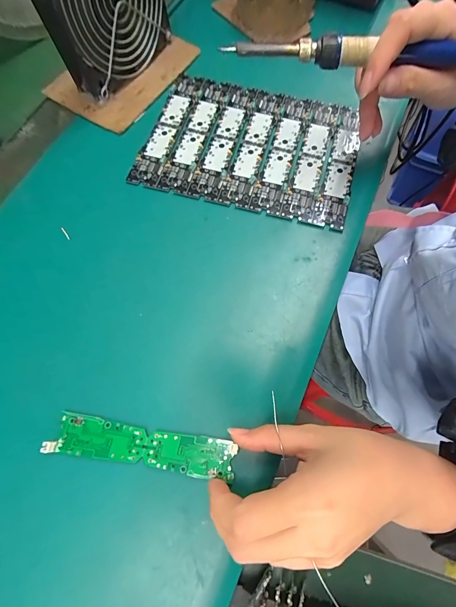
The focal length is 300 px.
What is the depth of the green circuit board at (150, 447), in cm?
20.7
